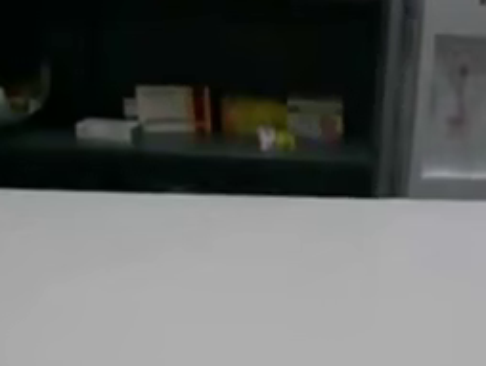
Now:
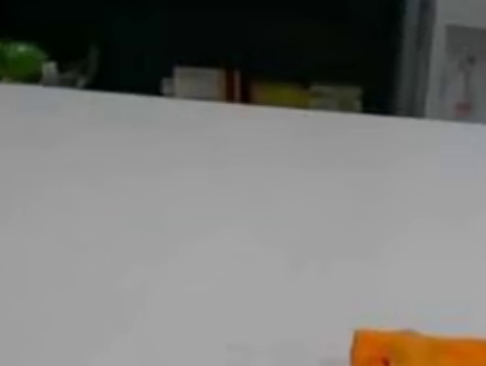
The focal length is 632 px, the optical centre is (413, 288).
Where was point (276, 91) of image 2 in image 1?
[250, 108]
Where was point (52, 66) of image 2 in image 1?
out of view
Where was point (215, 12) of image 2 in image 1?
[178, 25]
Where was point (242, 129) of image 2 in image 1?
[229, 242]
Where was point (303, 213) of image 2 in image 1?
out of view
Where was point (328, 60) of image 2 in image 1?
[304, 72]
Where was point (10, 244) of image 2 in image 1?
out of view
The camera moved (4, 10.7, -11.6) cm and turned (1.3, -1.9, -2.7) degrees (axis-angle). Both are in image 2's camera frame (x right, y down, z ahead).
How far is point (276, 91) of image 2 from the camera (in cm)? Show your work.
In image 1: (250, 108)
Lens distortion: small
Without the rotation = (250, 108) rotated by (-1.3, 1.9, 2.7) degrees = (281, 118)
Shift in y = 118 - 91 = 27 px
Pixels from centre = 118 - 288 = -170 px
Depth = (focal length * move down - pixels from centre * move ahead) / shift = (632 * 10.7 - (-170) * (-11.6)) / 27 = (6762.4 - 1972) / 27 = 4790.4 / 27 = 177.4 cm
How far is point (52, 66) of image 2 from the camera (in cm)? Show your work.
In image 1: out of view, so can't triangulate
Depth ~ 152.8 cm
